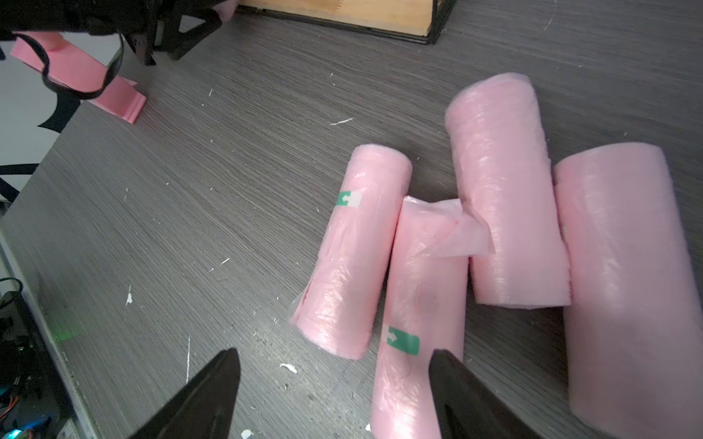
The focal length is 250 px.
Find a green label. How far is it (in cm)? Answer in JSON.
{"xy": [406, 342], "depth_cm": 14.1}
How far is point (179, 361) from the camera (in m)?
0.237
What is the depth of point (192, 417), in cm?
6.4
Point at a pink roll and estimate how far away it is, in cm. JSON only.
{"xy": [491, 117], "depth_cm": 15.7}
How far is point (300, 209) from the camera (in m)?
0.235
